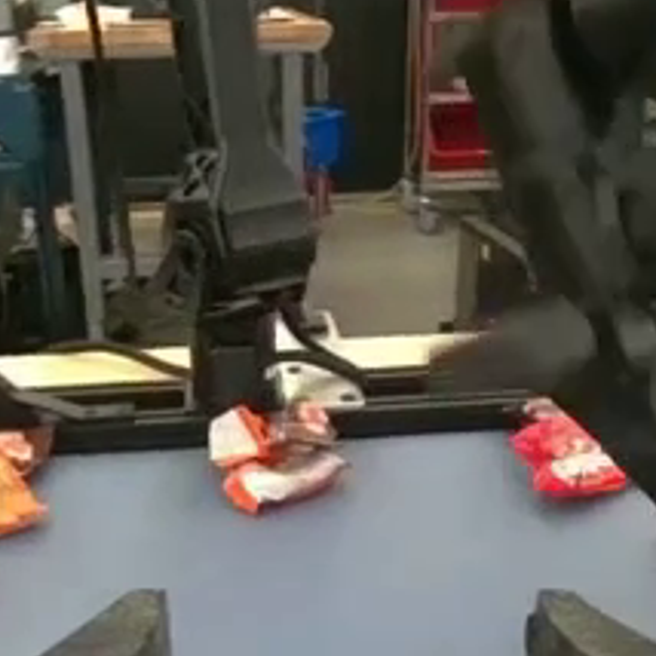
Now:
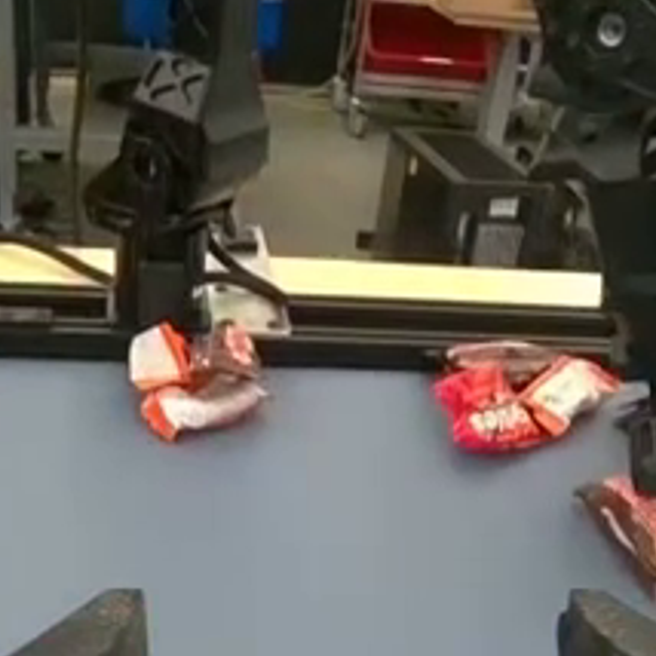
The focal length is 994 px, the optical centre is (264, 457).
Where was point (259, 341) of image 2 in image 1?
[334, 414]
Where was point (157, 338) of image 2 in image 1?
[234, 419]
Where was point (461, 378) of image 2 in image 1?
[537, 429]
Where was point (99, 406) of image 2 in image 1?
[186, 489]
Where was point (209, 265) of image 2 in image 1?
[280, 347]
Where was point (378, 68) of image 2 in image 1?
[443, 166]
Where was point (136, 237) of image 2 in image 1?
[203, 327]
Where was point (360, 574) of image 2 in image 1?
[451, 626]
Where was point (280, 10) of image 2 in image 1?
[340, 124]
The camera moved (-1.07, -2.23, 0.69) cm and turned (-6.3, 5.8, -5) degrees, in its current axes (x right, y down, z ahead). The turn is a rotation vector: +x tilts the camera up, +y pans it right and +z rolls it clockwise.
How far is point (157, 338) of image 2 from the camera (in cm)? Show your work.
Same point in image 1: (234, 419)
Lens distortion: small
Corrected for the turn = (234, 419) rotated by (6.3, -5.8, 5) degrees = (140, 301)
Disparity in y = 301 - 338 = -37 px
Pixels from centre = 301 - 457 = -156 px
Depth = (focal length * move down - pixels from centre * move ahead) / disparity = (994 * (-2.23) - (-156) * 0.69) / (-37) = (-2216.62 - (-107.64)) / (-37) = -2108.98 / (-37) = 57.0 cm
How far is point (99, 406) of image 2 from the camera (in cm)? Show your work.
Same point in image 1: (186, 489)
Lens distortion: small
Corrected for the turn = (186, 489) rotated by (6.3, -5.8, 5) degrees = (86, 368)
Disparity in y = 368 - 406 = -38 px
Pixels from centre = 368 - 457 = -89 px
Depth = (focal length * move down - pixels from centre * move ahead) / disparity = (994 * (-2.23) - (-89) * 0.69) / (-38) = (-2216.62 - (-61.41)) / (-38) = -2155.21 / (-38) = 56.7 cm
